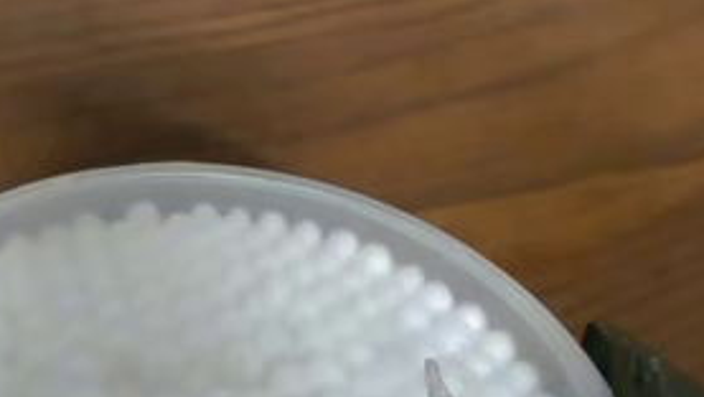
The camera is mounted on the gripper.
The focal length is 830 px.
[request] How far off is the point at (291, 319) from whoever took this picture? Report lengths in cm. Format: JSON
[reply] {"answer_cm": 9.2}
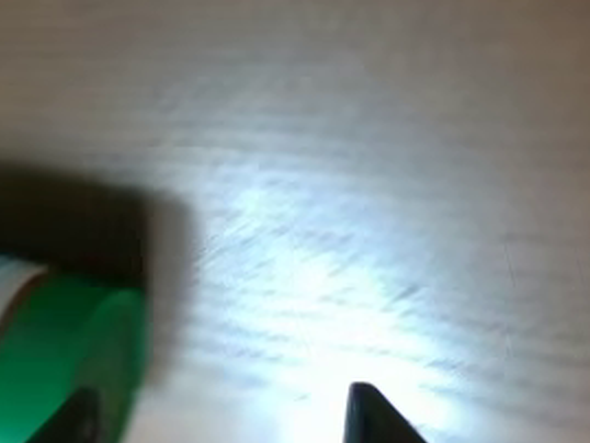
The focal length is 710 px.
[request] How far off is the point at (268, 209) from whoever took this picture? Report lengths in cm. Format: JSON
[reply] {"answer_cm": 21.0}
